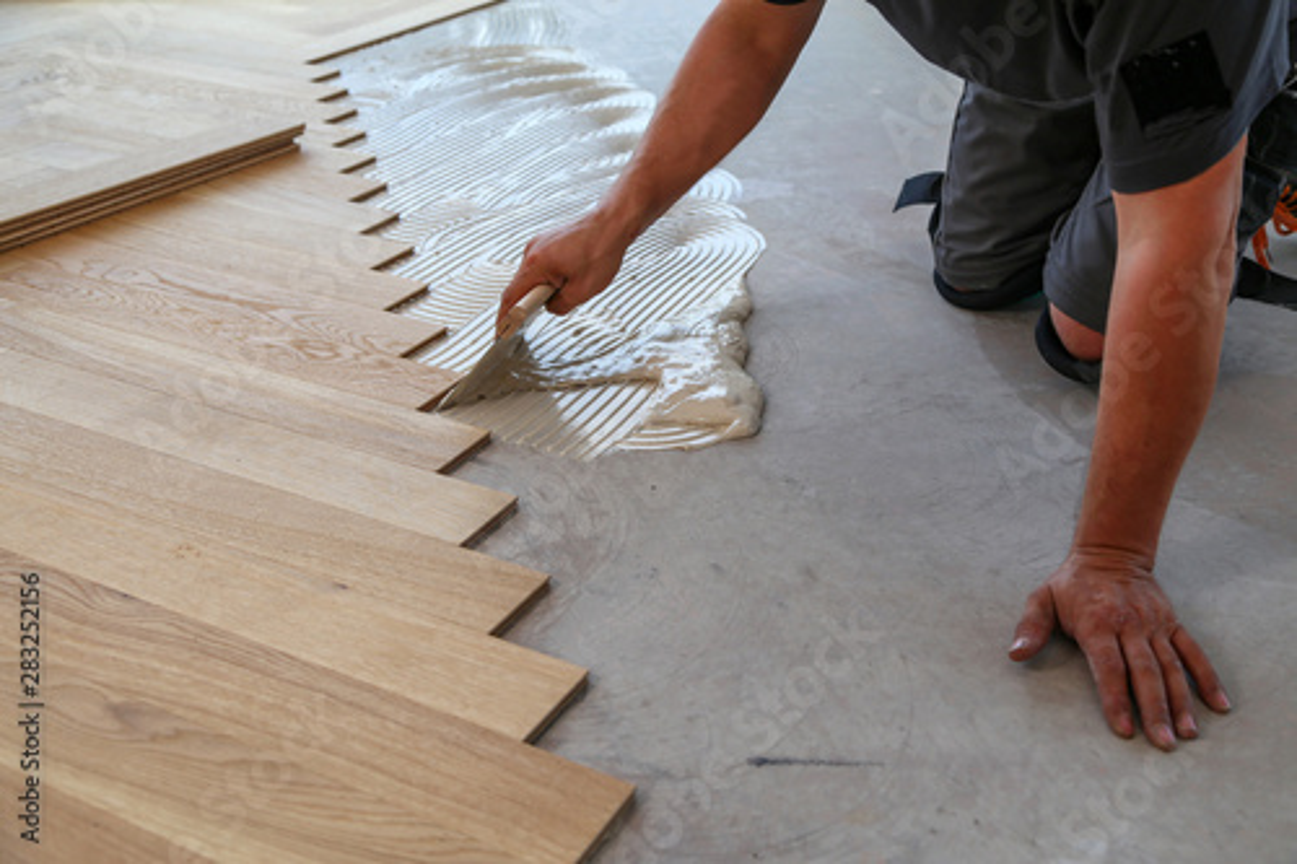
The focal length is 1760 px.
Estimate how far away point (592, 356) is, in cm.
223.6
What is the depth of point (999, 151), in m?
2.344
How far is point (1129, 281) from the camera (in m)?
1.656
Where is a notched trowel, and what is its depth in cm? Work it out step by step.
Location: (499, 346)
Edge pixels: (444, 408), (548, 286)
Apparent span = sqrt((548 - 444)^2 + (408 - 286)^2) = 160 px
Actual span: about 19.0 cm
Depth = focal length * actual span / apparent span = 1760 * 19.0 / 160 = 209.0 cm
